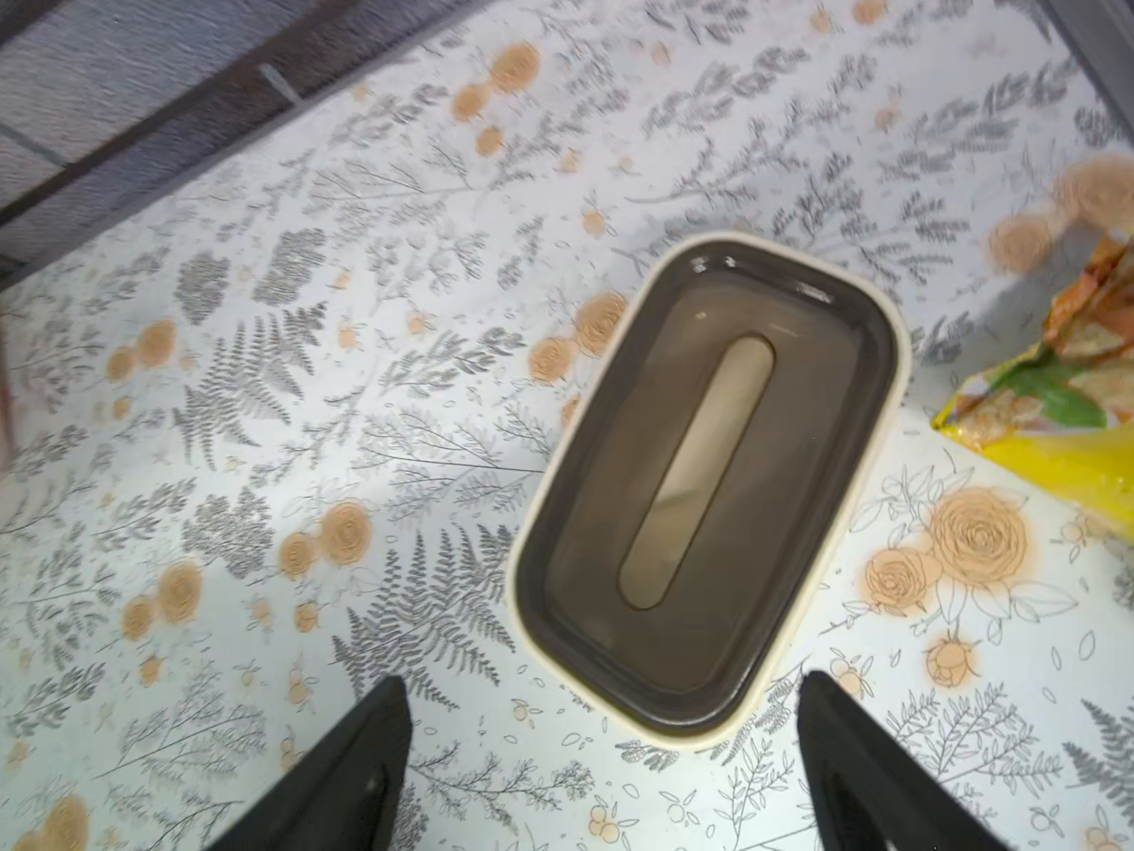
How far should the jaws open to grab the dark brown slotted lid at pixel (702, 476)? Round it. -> Maybe 11 cm.
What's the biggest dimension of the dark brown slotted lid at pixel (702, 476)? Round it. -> Looks like 19 cm.
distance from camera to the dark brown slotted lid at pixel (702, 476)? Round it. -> I'd say 20 cm.
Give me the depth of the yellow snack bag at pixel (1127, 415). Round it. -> The yellow snack bag at pixel (1127, 415) sits about 18 cm away.
